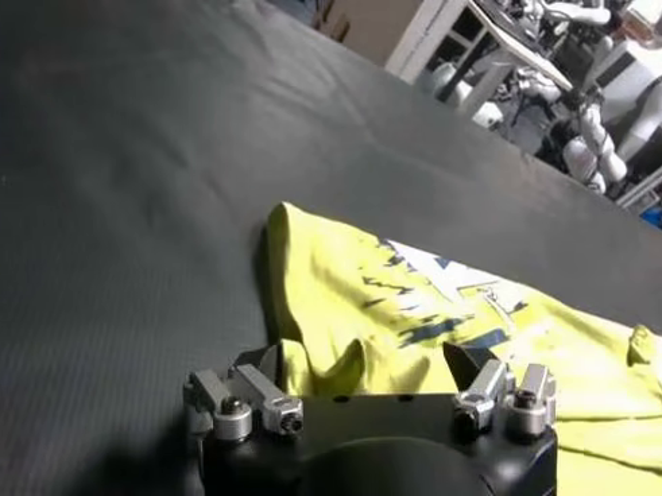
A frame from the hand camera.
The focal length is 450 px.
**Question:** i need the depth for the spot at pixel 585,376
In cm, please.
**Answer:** I'd say 34.2 centimeters.

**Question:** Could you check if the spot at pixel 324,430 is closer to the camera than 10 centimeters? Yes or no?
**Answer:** No

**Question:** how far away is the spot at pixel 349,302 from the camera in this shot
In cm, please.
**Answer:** 26.9 centimeters or so.

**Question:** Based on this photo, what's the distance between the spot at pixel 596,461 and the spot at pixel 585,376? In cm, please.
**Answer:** That's roughly 7.3 centimeters.

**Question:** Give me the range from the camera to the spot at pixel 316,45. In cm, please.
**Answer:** 51.1 centimeters, roughly.

